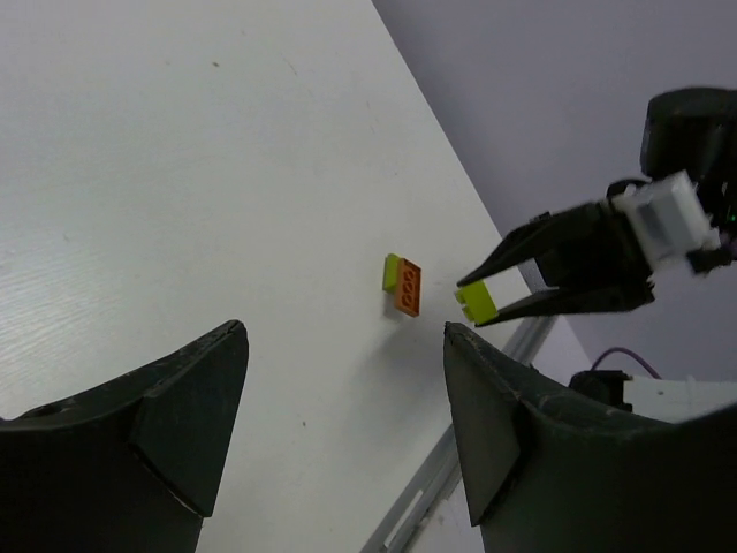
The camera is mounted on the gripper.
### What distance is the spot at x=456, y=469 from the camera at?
Around 517 millimetres.

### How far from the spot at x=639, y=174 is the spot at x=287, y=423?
Around 637 millimetres.

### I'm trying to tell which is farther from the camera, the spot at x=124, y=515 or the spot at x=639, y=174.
The spot at x=639, y=174 is the more distant one.

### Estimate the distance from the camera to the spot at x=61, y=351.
About 302 millimetres from the camera.

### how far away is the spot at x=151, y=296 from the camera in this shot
About 355 millimetres.

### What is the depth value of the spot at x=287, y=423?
Around 398 millimetres.

